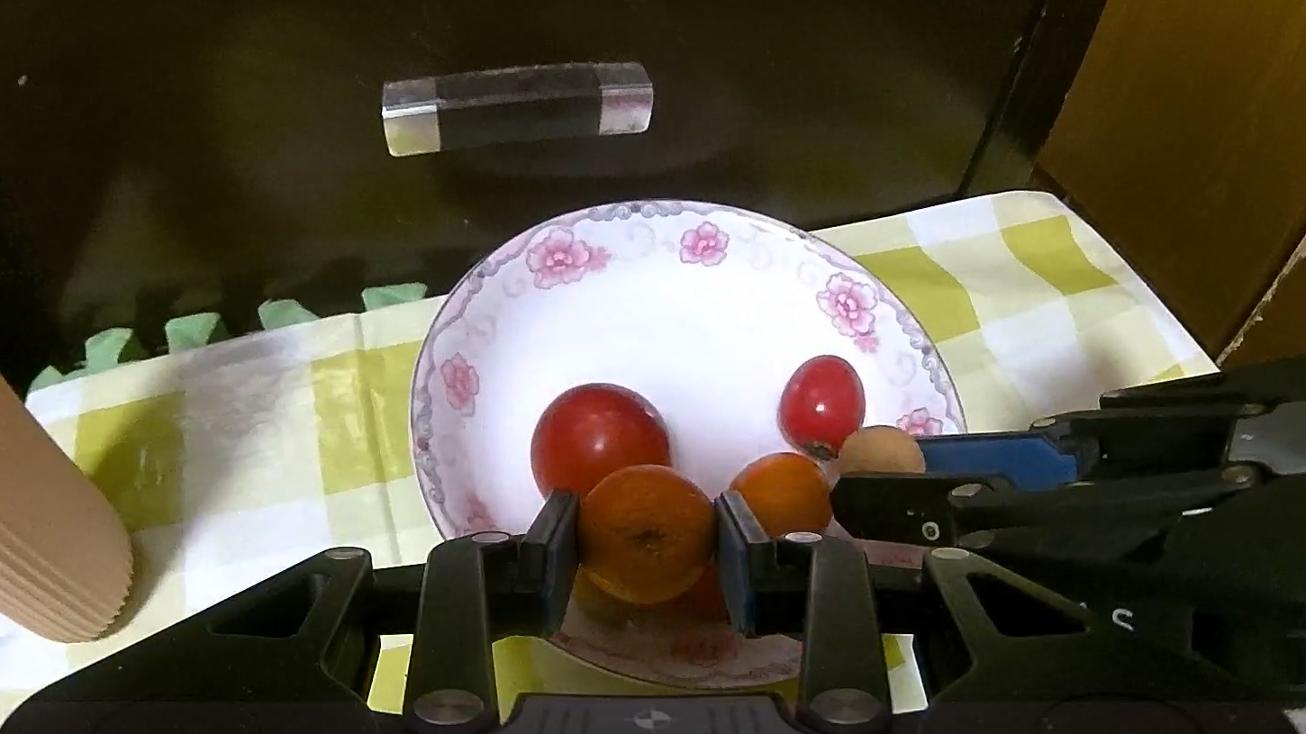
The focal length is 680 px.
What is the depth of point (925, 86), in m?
0.268
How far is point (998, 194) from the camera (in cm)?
33.4
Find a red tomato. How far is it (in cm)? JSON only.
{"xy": [595, 432], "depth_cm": 18.8}
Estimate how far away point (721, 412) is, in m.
0.245
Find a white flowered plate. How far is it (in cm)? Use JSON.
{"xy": [695, 306], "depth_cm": 26.9}
